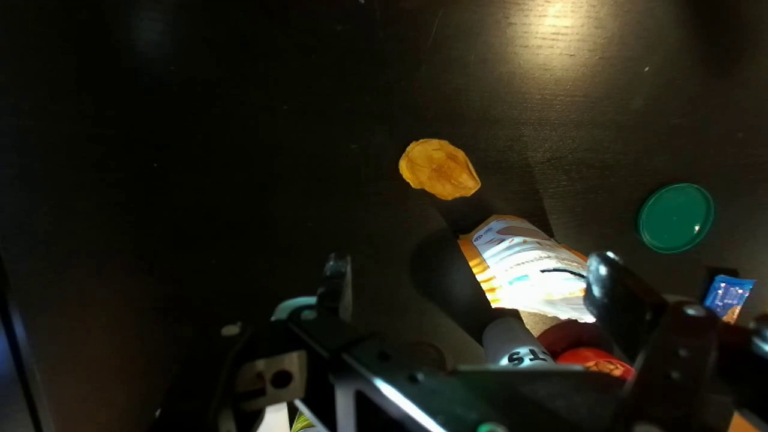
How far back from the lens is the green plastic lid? Maybe 52.8 centimetres.
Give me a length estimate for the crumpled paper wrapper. Around 9.2 centimetres long.
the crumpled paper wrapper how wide Approximately 5.6 centimetres.
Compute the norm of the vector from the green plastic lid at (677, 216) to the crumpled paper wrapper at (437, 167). Straight line: 30.3 centimetres.
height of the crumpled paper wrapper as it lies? I'd say 1.8 centimetres.
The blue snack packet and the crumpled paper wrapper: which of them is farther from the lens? That's the blue snack packet.
